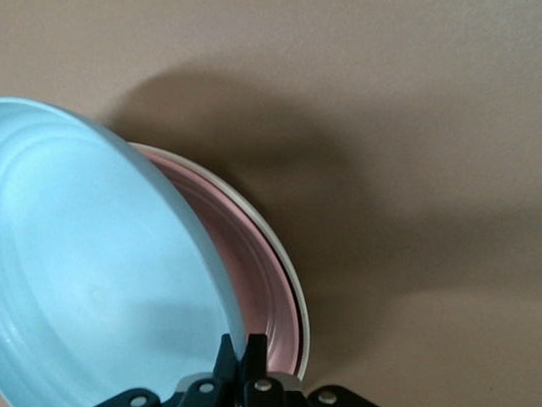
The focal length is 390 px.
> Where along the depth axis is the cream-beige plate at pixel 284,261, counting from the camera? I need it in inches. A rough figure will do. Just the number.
8
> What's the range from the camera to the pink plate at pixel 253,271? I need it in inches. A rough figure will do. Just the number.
8
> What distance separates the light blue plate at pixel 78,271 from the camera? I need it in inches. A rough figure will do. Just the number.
8
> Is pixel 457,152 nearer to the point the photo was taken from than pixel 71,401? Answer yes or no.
Yes
